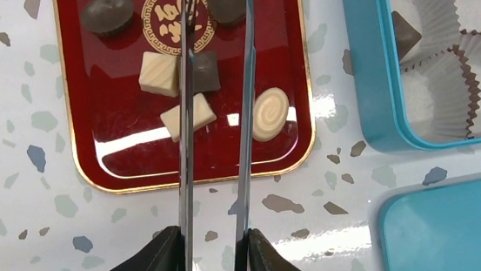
How far from the tips of my gripper is the red rectangular tray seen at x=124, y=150 (cm)? Answer in JSON.
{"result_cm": 13.3}

Where is the lid left-right relative to the gripper fingers, and how far (cm)? Answer in JSON. Use signs: + is left.
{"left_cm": -16.4}

By how much should the gripper move forward to bring its tips level with the lid (cm)? Answer in JSON.
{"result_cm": 5.4}

